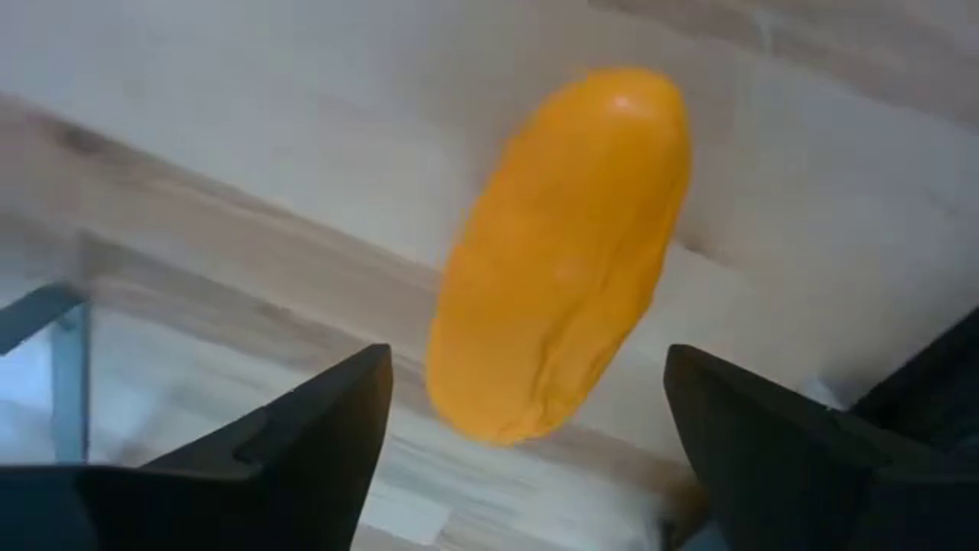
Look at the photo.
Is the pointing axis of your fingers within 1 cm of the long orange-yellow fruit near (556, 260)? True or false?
False.
